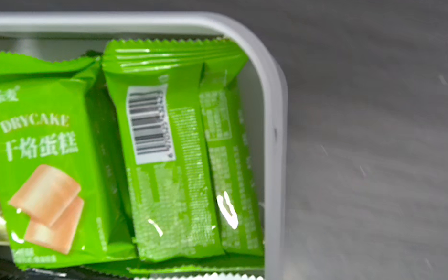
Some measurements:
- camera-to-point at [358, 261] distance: 16.8 cm.
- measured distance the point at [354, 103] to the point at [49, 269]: 14.9 cm.
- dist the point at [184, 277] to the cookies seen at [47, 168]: 6.0 cm.
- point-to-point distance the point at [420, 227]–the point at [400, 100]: 6.7 cm.
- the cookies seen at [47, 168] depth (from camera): 12.6 cm.
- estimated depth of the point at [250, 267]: 11.6 cm.
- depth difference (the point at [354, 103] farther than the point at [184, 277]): 3.4 cm.
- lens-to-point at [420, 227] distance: 16.1 cm.
